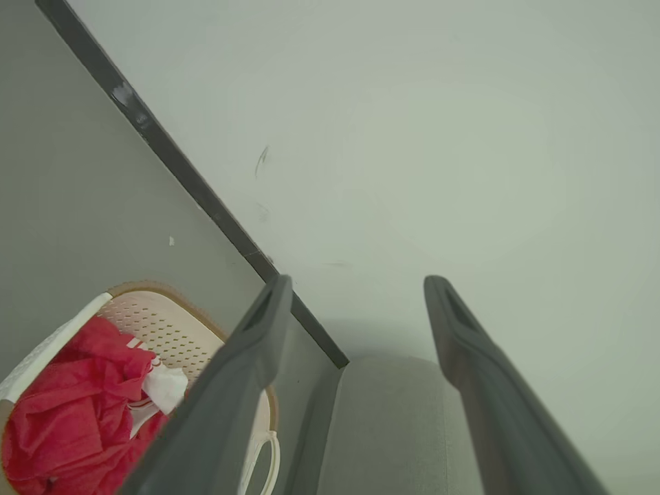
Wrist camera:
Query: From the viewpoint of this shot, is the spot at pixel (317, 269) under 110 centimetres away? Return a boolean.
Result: true
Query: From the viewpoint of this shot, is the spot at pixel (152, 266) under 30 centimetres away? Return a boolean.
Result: false
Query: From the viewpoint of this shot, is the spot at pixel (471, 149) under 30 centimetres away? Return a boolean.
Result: false
